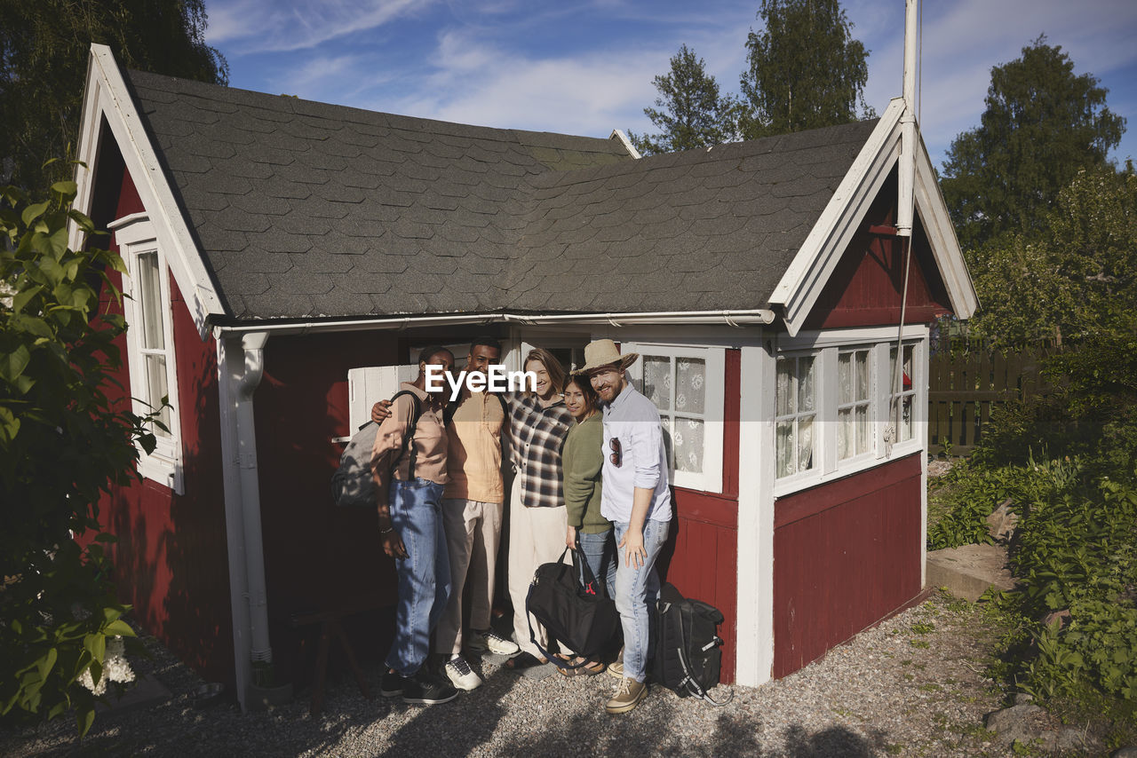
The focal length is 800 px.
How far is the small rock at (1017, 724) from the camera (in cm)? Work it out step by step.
Opposite edges: (988, 715), (1041, 715)
True span ≈ 31.5 cm
Span in the image = 1041 - 988 = 53 px
Depth = focal length × true span / span in the image = 800 × 31.5 / 53 = 475.5 cm
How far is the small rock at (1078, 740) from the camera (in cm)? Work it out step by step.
Opposite edges: (1055, 744), (1100, 744)
True span ≈ 24.6 cm
Span in the image = 1100 - 1055 = 45 px
Depth = focal length × true span / span in the image = 800 × 24.6 / 45 = 437.3 cm
